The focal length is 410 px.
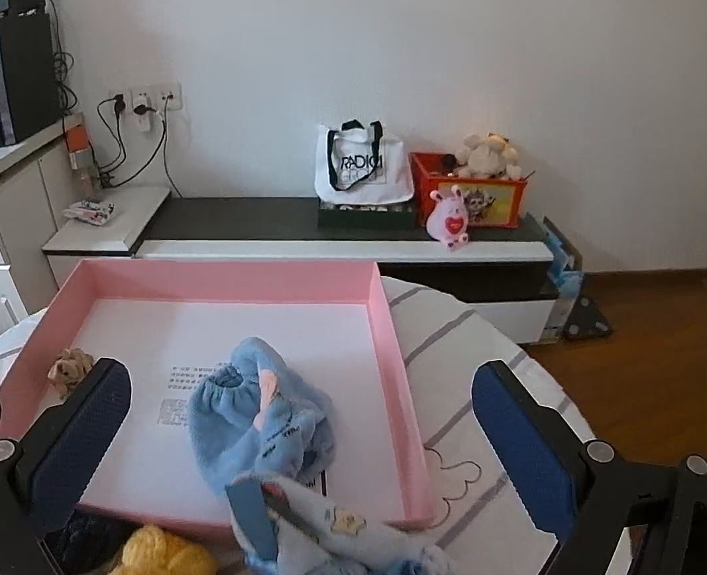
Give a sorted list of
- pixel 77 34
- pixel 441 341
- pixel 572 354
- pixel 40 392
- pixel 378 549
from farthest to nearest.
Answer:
pixel 572 354
pixel 77 34
pixel 441 341
pixel 40 392
pixel 378 549

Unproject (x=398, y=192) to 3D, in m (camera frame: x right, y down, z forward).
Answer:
(0.134, -0.273, 1.166)

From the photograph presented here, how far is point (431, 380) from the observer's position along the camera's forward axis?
1.041 feet

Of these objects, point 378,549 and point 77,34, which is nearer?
point 378,549

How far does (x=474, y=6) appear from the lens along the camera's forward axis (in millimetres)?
1002

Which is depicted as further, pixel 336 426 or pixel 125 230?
pixel 125 230

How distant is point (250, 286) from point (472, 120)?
1.125m

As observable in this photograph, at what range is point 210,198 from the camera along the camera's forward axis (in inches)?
50.50

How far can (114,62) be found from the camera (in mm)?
976

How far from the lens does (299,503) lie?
0.491 ft

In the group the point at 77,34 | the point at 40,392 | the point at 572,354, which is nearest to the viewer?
the point at 40,392

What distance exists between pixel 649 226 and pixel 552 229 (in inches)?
27.65

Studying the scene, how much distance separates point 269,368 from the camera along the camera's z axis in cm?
24.3

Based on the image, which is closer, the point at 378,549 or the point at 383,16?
the point at 378,549

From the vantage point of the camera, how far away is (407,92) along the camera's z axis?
1156 millimetres

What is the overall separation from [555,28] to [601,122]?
1.336ft

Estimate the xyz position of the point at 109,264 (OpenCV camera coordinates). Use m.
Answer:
(-0.233, -0.019, 0.343)

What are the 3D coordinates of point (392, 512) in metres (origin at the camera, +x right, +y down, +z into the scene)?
(0.028, 0.138, 0.224)

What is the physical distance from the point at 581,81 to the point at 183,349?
149.4 cm

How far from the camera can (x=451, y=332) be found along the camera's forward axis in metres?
0.362

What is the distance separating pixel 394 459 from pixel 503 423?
18.4cm

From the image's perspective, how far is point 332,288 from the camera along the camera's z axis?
14.84 inches

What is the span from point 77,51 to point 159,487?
1.354 meters
